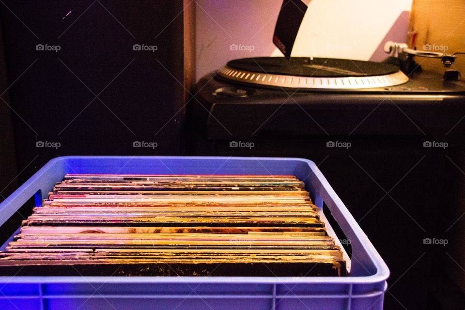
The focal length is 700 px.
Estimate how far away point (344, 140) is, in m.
1.166
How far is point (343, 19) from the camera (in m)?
1.472
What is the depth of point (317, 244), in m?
0.825
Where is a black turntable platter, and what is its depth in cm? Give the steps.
Position in the image: (313, 73)
Edges: (220, 70), (407, 77)
Apparent size = sqrt((407 - 220)**2 + (77 - 70)**2) = 187 px
Real size ~ 32.8 cm
Depth = focal length * real size / apparent size = 700 * 32.8 / 187 = 122.8 cm
